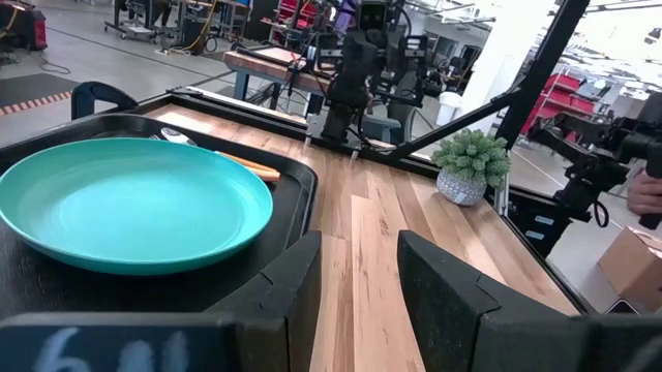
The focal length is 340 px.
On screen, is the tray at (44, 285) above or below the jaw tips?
below
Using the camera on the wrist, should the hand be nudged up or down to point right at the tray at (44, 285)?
down
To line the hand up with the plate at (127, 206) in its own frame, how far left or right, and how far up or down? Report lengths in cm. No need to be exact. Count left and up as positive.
+24, -9
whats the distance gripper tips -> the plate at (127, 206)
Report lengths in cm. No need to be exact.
35
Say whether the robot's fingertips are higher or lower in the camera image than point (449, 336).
higher
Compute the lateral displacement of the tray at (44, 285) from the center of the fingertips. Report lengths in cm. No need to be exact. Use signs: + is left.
+24
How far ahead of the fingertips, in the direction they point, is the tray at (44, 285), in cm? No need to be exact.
12
